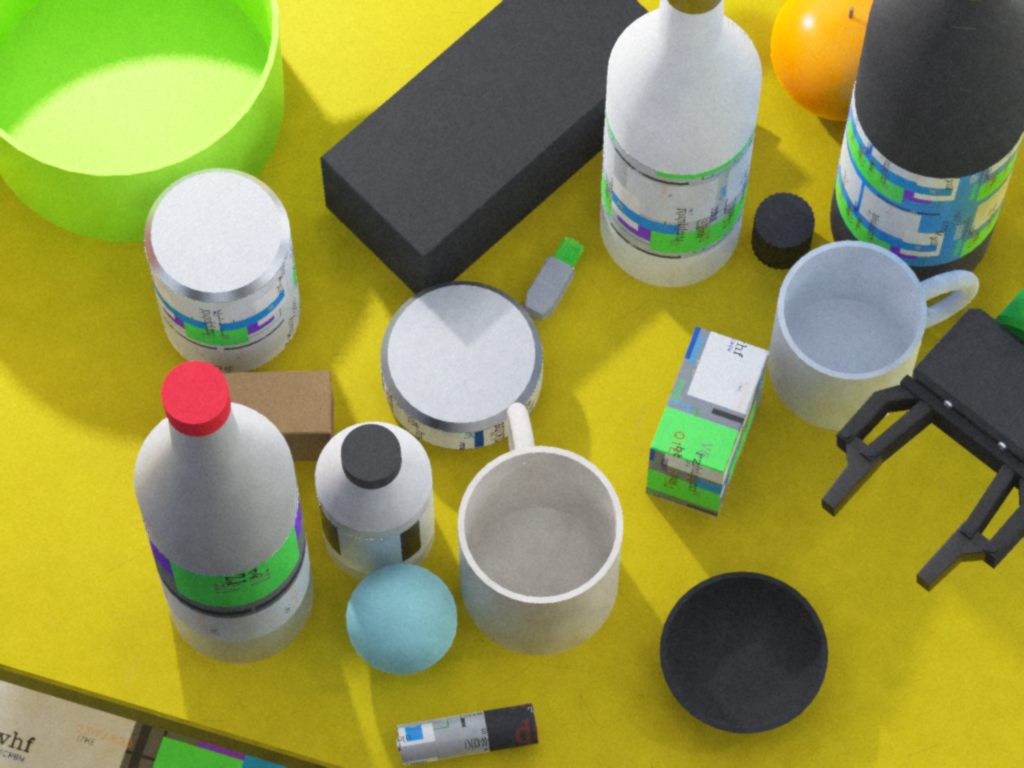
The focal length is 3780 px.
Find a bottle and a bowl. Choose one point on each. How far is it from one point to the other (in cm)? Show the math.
Bottle: at (375, 498), depth ≈ 187.2 cm
Bowl: at (743, 652), depth ≈ 194.6 cm
Gap in the image plane ≈ 20.4 cm
Depth gap = 194.6 − 187.2 = 7.4 cm
Distance = √(gap in the image plane² + depth gap²) = √(20.4² + 7.4²) = 21.7 cm
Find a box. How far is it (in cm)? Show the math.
Location: (706, 422)
Edges: (666, 407), (746, 436)
Apparent size = √((746 − 666)² + (436 − 407)²) = 85 px
True size ≈ 4.5 cm
Depth = focal length × true size ÷ apparent size = 3780 × 4.5 ÷ 85 = 200.1 cm
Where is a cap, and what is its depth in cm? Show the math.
Location: (782, 230)
Edges: (777, 268), (788, 193)
Apparent size = √((788 − 777)² + (268 − 193)²) = 76 px
True size ≈ 4.1 cm
Depth = focal length × true size ÷ apparent size = 3780 × 4.1 ÷ 76 = 203.9 cm
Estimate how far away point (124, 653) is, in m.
1.950
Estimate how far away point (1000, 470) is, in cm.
183.4
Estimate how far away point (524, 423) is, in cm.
190.9
